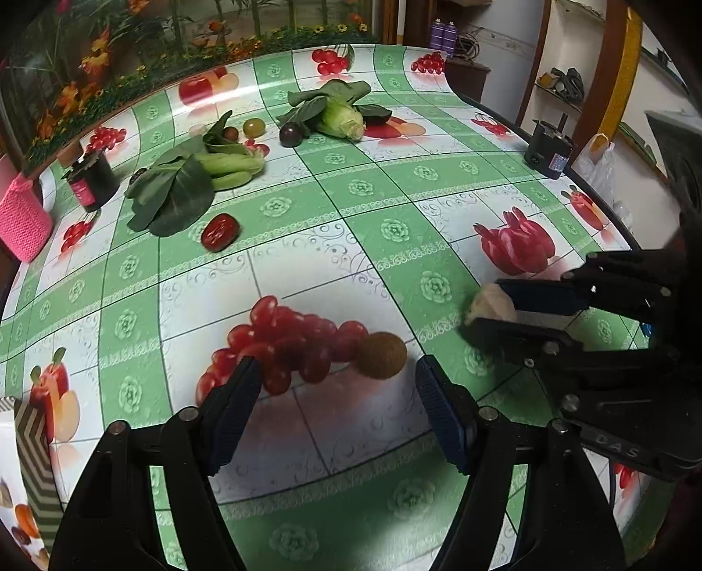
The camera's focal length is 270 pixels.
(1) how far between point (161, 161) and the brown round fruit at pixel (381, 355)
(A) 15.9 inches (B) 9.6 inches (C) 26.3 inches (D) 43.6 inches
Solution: B
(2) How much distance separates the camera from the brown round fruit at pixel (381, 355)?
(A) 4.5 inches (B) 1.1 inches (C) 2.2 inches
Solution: A
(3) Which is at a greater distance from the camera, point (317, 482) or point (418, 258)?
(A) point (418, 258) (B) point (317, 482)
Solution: A
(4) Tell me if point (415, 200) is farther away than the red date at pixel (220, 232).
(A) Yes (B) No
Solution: A
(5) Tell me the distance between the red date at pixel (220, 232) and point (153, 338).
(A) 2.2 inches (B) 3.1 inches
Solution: B
